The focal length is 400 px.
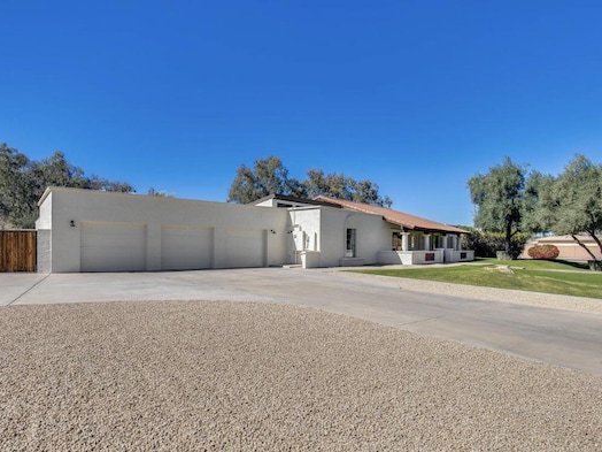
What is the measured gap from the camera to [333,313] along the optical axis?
8.95m

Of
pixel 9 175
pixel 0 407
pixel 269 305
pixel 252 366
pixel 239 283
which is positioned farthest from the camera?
pixel 9 175

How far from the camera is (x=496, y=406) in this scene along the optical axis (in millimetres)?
4042

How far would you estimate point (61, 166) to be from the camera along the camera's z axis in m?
39.0

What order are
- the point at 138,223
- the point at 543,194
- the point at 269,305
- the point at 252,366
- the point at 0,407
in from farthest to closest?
1. the point at 543,194
2. the point at 138,223
3. the point at 269,305
4. the point at 252,366
5. the point at 0,407

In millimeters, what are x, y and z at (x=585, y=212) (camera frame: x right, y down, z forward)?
(17460, -835, 25102)

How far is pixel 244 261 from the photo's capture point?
930 inches

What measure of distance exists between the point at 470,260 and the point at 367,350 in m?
32.8

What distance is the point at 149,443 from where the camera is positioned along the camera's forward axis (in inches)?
121

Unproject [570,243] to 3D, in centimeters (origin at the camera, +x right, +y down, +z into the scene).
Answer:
(2997, 194, 4543)

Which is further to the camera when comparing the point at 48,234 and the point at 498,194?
the point at 498,194

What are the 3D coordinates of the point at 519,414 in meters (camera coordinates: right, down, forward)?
(2.09, 1.80, 3.88)

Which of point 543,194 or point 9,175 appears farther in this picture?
point 9,175

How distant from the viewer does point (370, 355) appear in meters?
5.67

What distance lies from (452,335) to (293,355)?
329cm

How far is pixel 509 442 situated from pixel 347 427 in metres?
1.31

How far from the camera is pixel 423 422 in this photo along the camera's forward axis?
360cm

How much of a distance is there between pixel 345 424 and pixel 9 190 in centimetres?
4164

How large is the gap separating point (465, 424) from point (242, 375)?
2.39 meters

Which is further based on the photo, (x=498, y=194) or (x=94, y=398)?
(x=498, y=194)

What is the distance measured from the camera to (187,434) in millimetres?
3231

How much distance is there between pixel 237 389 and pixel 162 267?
57.7ft

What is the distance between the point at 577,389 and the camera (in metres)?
4.62
